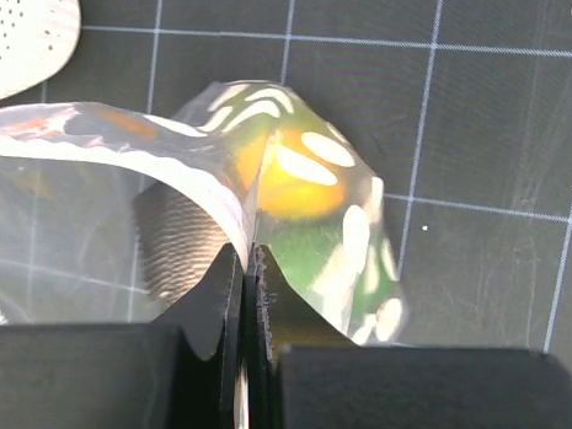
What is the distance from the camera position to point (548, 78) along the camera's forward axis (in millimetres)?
326

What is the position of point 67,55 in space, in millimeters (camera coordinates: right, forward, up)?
(-181, 380, 131)

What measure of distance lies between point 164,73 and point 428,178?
8.68 inches

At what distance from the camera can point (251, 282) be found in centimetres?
10.8

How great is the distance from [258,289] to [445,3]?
0.304m

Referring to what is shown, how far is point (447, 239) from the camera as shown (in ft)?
1.151

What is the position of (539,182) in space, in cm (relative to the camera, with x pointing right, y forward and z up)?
(17.1, 33.4, 2.2)

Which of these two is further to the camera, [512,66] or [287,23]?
[287,23]

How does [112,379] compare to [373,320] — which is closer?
[112,379]

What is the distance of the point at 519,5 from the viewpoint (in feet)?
1.062

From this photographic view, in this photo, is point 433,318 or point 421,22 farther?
point 433,318

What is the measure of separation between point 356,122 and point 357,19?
2.92 inches

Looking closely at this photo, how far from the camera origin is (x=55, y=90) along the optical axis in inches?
15.76

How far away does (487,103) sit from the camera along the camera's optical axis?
335 millimetres

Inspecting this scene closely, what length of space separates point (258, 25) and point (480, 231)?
221mm

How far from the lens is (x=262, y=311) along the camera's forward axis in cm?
9.1

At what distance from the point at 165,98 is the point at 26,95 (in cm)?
13.4

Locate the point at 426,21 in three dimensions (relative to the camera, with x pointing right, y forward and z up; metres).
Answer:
(0.098, 0.336, 0.135)

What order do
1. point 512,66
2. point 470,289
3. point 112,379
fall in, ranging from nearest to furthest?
point 112,379, point 512,66, point 470,289

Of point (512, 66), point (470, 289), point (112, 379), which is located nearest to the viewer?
point (112, 379)

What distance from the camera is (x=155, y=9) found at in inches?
14.76

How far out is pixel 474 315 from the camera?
35.3 cm
